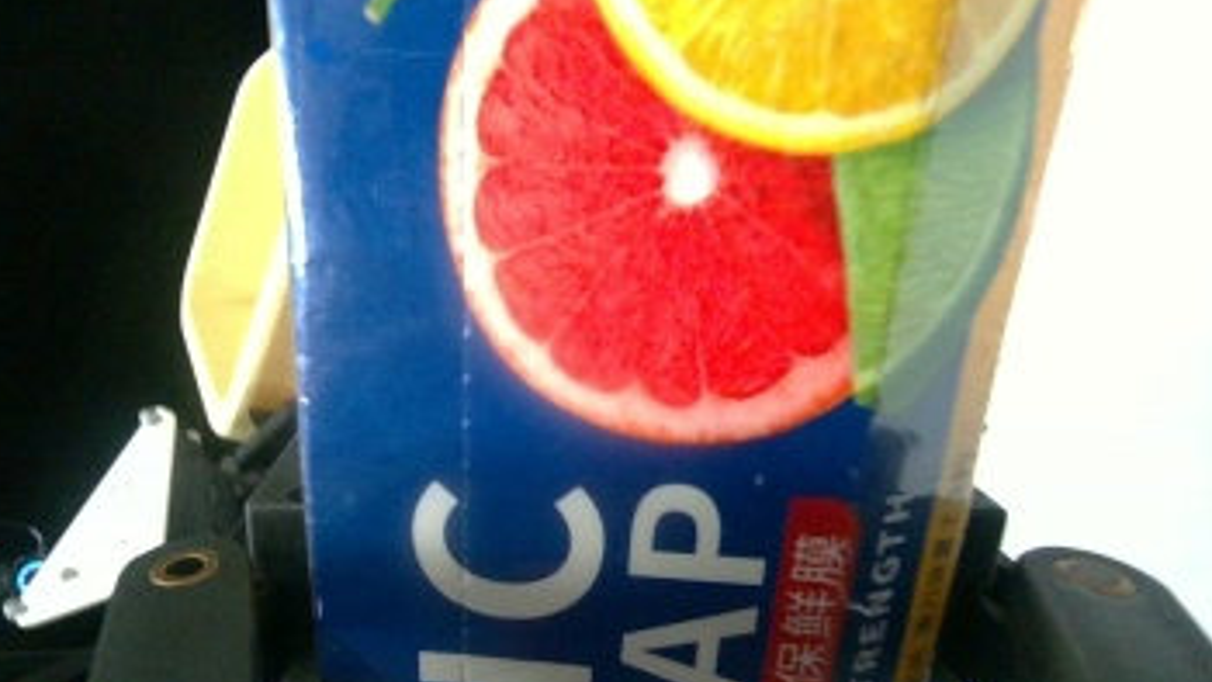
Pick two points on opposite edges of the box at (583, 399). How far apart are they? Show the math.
Actual size ~ 5.6 cm
Edge pixels: (303, 399), (981, 399)
Apparent size = 981 - 303 = 678 px
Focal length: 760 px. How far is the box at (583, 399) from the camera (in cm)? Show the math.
Distance = focal length * actual size / apparent size = 760 * 5.6 / 678 = 6.3 cm
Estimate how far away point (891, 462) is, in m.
0.062
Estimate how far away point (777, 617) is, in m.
0.068
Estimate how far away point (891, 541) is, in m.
0.065
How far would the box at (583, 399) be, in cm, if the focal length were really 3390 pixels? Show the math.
Distance = focal length * actual size / apparent size = 3390 * 5.6 / 678 = 28.0 cm
